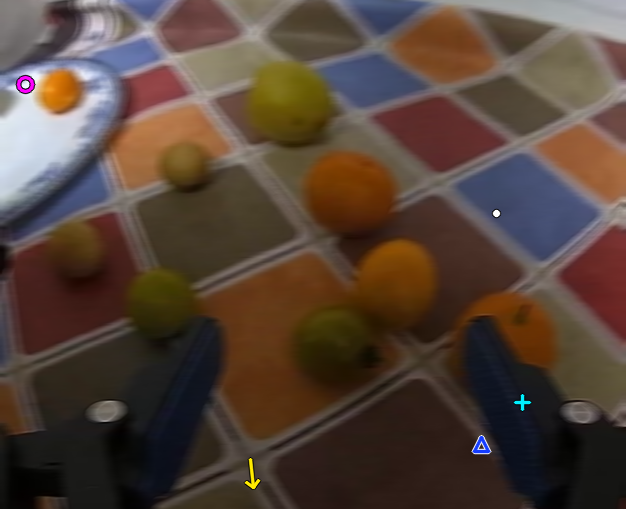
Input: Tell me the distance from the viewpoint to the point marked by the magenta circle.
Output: 313 mm
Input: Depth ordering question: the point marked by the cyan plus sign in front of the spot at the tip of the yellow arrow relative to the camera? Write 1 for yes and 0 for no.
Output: 1
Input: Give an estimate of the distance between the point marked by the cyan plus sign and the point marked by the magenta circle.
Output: 414 mm
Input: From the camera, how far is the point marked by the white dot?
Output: 224 mm
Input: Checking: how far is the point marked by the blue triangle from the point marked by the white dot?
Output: 125 mm
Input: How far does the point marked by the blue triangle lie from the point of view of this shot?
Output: 149 mm
